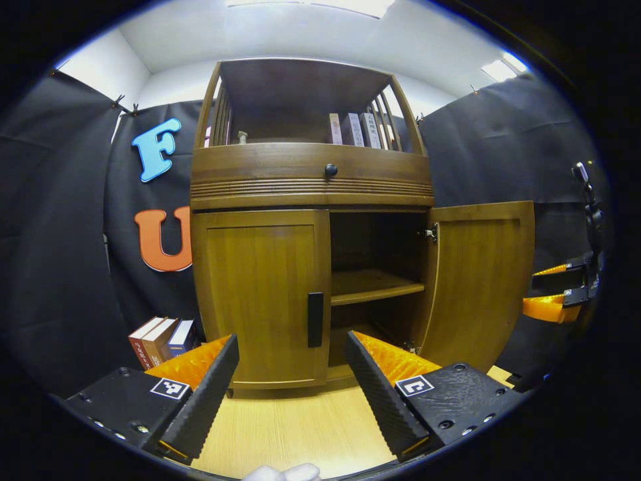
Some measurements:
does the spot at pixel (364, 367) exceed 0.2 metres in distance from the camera No.
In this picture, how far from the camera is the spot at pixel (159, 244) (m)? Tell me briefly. It's roughly 0.679 metres from the lens.
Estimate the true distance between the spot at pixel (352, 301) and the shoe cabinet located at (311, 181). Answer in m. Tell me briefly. Approximately 0.294 metres.
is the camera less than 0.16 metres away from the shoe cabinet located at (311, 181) No.
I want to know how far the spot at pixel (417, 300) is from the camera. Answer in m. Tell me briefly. The camera is 0.520 metres from the spot at pixel (417, 300).
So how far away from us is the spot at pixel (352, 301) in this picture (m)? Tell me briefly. About 0.439 metres.
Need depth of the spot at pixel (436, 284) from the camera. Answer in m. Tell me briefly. I'd estimate 0.453 metres.
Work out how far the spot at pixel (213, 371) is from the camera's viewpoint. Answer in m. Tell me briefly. Roughly 0.085 metres from the viewpoint.
